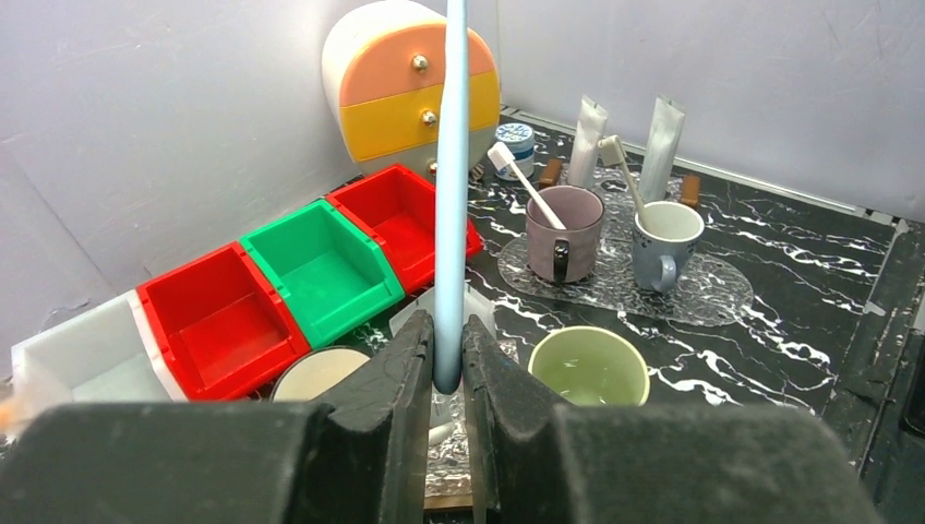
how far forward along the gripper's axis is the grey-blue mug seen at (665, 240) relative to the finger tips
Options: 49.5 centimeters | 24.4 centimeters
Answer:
24.4 centimeters
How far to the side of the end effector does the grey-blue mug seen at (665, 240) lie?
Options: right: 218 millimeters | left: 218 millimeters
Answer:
right: 218 millimeters
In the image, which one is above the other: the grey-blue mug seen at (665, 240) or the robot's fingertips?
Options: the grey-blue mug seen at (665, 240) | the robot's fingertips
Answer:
the grey-blue mug seen at (665, 240)
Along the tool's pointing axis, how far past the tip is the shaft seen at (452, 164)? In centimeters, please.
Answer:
2.8 centimeters
